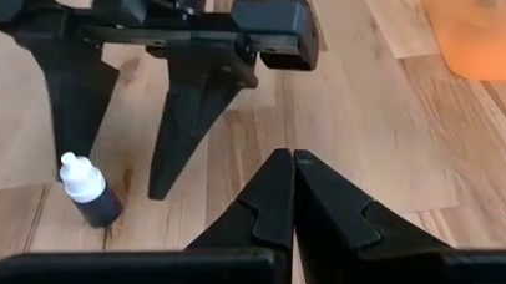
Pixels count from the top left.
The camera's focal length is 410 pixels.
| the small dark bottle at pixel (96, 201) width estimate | 1.7cm |
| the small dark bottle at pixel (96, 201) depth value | 19.9cm |
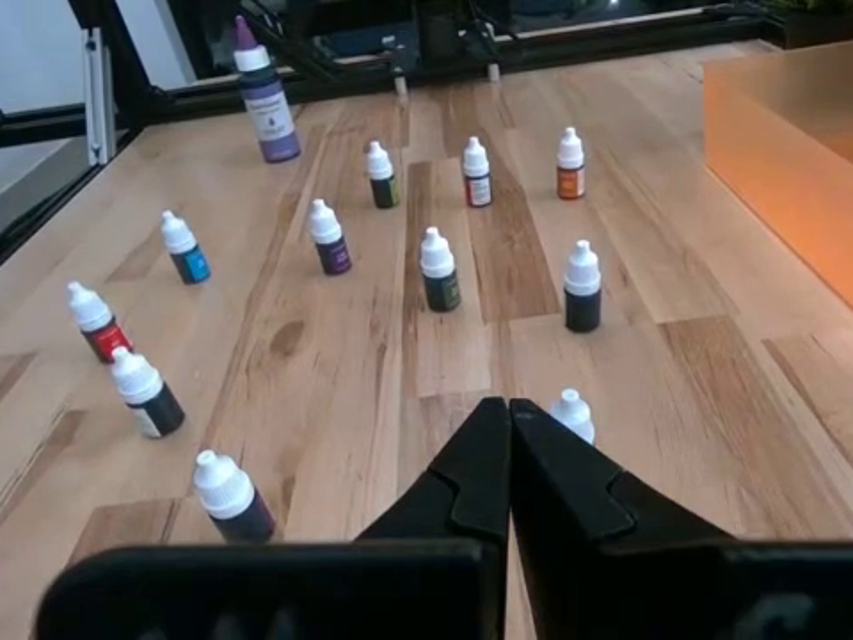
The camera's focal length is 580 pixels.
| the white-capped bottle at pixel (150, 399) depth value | 26.3cm |
